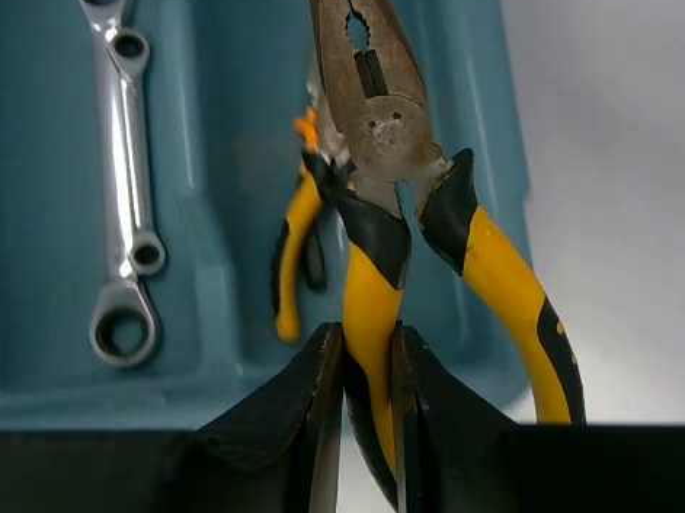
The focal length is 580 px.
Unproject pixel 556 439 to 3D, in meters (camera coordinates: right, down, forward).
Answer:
(0.012, 0.011, 0.033)

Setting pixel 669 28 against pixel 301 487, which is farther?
pixel 669 28

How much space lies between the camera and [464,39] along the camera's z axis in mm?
229

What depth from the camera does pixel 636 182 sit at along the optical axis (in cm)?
30.2

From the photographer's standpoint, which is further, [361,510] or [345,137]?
[361,510]

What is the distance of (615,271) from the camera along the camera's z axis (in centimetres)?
29.8

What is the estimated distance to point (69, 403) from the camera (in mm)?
262

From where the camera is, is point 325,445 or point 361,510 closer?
point 325,445

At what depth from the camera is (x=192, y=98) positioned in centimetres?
26.6

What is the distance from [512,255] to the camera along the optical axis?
0.410ft

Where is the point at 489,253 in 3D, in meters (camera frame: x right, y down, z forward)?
(0.032, -0.001, 0.123)

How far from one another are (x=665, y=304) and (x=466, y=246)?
22.4cm

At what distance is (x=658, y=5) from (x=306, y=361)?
316 millimetres

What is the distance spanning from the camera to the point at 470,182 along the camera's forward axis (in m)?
0.12

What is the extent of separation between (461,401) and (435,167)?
0.170 ft

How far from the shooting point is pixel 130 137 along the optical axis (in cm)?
32.1

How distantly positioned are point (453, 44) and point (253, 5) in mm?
143
